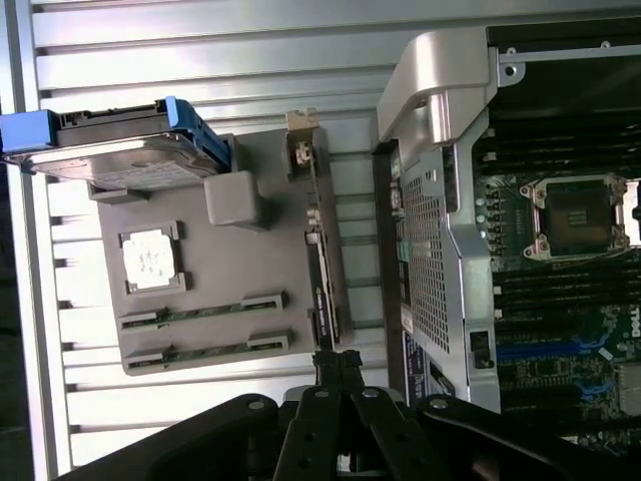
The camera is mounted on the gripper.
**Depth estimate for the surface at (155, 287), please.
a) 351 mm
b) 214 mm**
a

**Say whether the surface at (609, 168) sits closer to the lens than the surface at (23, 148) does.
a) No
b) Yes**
a

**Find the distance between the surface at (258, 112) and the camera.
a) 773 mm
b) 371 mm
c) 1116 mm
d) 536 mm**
b

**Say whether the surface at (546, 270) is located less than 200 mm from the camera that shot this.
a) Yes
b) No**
b

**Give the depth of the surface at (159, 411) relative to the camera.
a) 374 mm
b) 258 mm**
a

